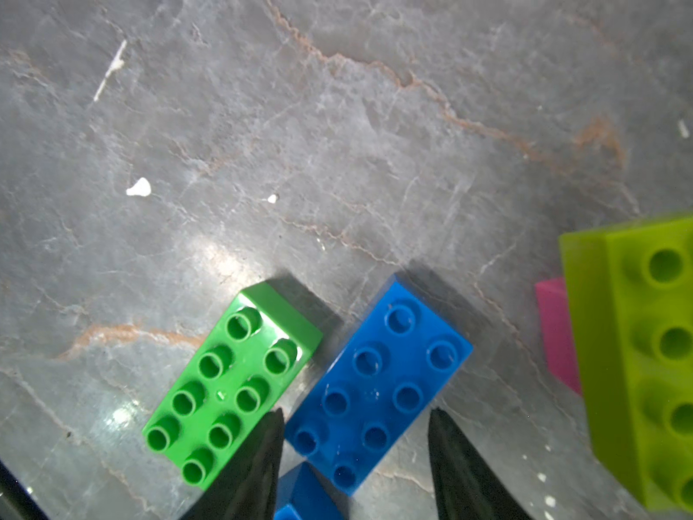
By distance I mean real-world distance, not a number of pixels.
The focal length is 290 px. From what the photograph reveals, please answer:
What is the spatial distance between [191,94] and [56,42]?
61 mm

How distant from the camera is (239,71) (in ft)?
0.368

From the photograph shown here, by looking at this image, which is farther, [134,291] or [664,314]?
[134,291]

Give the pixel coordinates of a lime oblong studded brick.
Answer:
(686,359)

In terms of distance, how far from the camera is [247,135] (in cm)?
11.4

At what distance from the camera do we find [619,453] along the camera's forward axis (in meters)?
0.073

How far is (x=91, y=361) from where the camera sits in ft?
0.430

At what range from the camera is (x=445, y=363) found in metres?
0.087

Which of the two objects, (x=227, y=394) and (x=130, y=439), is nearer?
(x=227, y=394)

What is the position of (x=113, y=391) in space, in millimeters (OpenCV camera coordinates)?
(-101, 53, 131)

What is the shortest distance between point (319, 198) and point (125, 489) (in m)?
0.148

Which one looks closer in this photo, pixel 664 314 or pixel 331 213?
pixel 664 314

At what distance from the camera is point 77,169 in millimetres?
125

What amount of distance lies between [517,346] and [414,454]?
2.20 inches

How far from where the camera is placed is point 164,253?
4.81 inches

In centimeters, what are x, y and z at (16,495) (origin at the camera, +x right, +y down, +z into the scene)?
(-15.4, 10.2, 14.2)

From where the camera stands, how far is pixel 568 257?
79 mm

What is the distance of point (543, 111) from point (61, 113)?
0.187m
